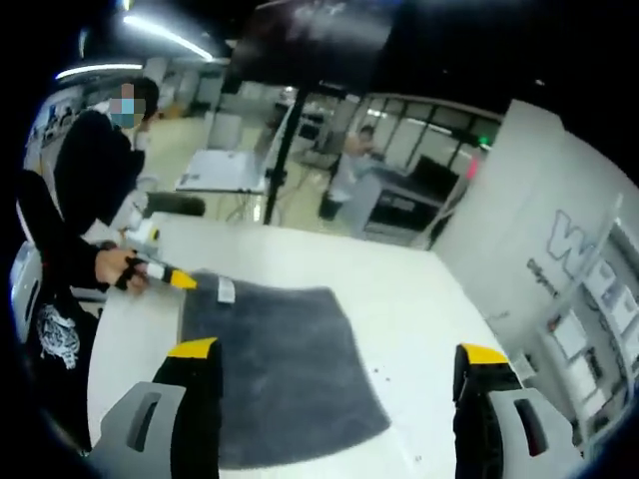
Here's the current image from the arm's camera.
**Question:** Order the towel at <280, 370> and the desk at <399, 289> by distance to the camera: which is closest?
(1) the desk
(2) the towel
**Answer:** (2)

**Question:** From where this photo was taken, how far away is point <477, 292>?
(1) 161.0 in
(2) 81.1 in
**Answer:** (2)

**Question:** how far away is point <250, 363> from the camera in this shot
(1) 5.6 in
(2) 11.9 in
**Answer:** (2)

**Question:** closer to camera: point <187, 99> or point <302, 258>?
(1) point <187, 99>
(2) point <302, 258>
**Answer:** (2)

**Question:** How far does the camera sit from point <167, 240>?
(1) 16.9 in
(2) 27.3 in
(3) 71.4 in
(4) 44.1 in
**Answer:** (1)

